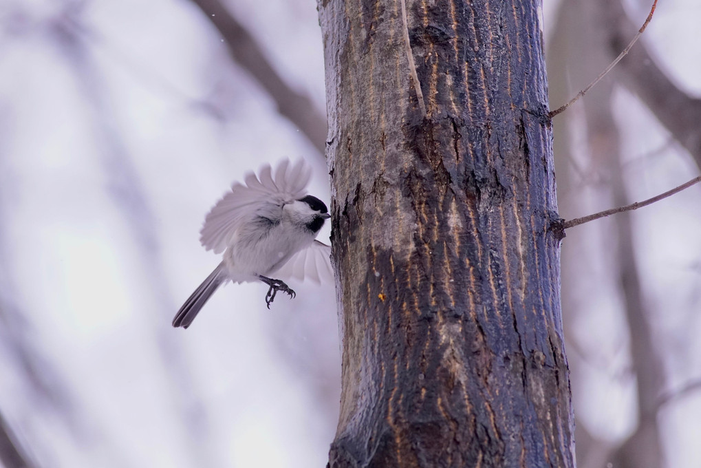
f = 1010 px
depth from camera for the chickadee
Approximately 562 mm.
